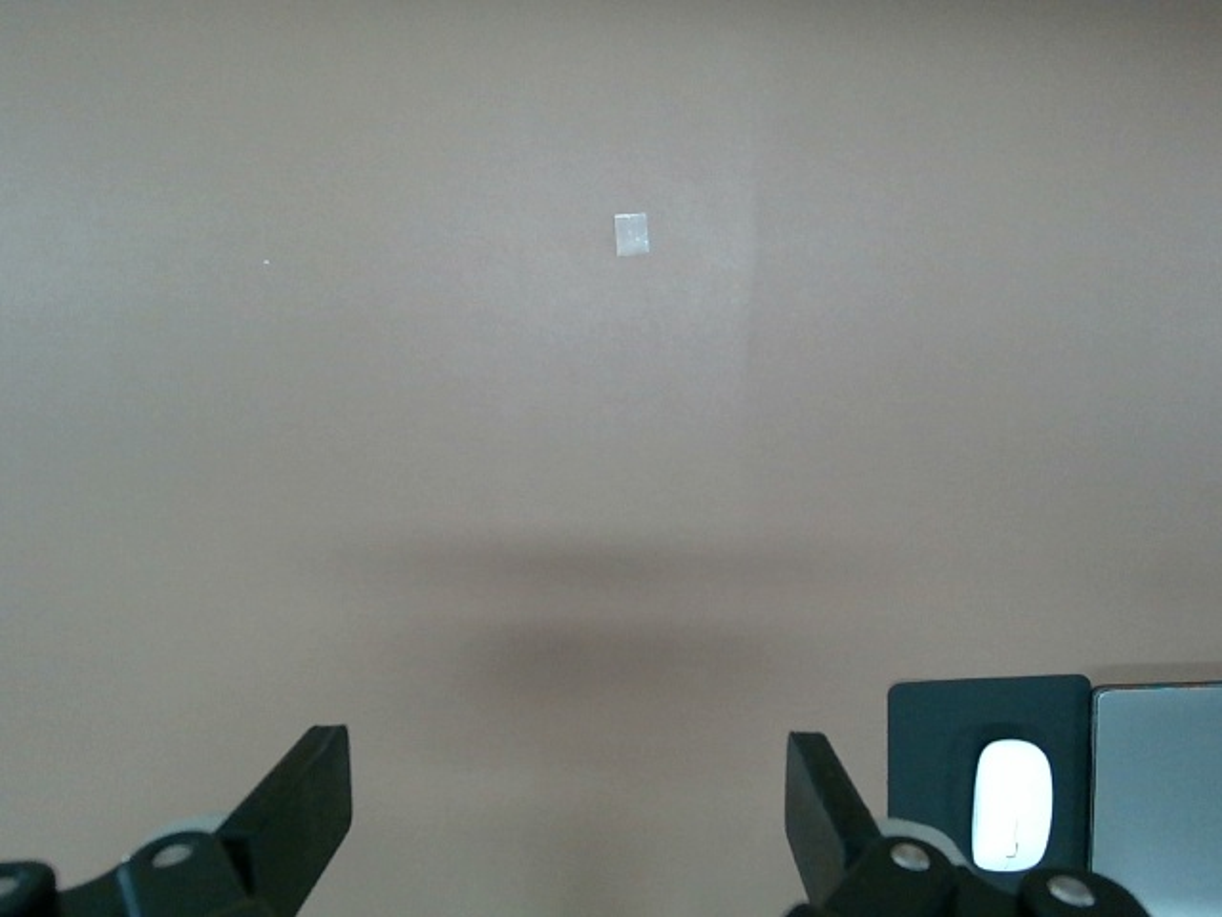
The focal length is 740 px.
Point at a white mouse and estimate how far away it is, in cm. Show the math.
Pixel: (1012, 807)
Opposite edges: (974, 806), (1051, 806)
Apparent size = 1051 - 974 = 77 px
Actual size ≈ 5.9 cm
Distance from the camera = focal length × actual size / apparent size = 740 × 5.9 / 77 = 56.7 cm
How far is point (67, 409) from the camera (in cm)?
57.7
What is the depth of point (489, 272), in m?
0.559
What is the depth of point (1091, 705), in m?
0.583
